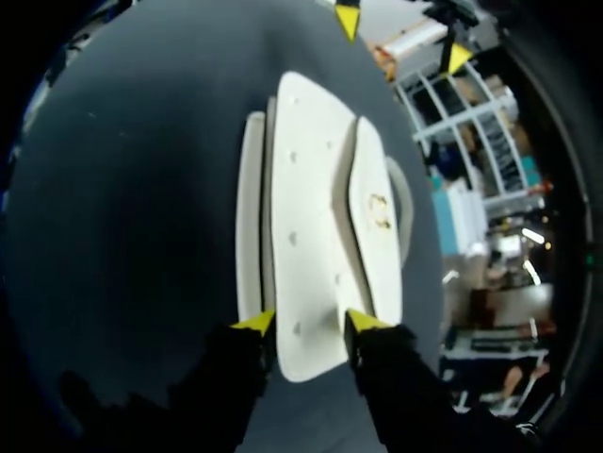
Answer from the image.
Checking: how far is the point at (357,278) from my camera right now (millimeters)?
129 mm
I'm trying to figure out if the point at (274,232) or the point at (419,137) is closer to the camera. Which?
the point at (274,232)
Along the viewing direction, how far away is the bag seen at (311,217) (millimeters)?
113 mm
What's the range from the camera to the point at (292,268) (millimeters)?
100 mm
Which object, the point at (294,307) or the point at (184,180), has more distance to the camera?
the point at (184,180)
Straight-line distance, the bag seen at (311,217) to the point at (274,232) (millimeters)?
26 mm
